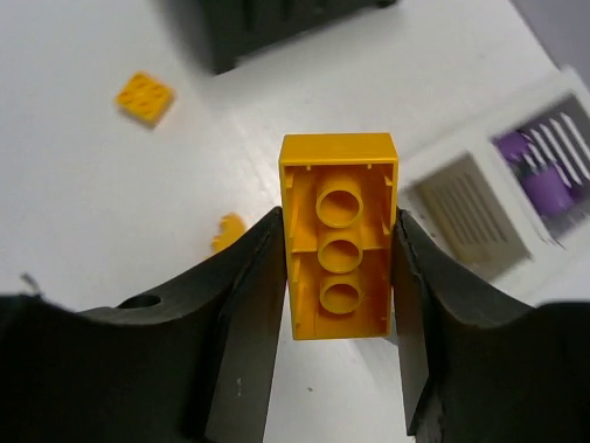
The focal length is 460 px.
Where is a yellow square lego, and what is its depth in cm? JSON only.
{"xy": [144, 97], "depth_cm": 35.6}
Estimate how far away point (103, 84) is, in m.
0.371
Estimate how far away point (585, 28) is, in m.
0.416
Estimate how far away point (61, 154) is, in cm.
35.2
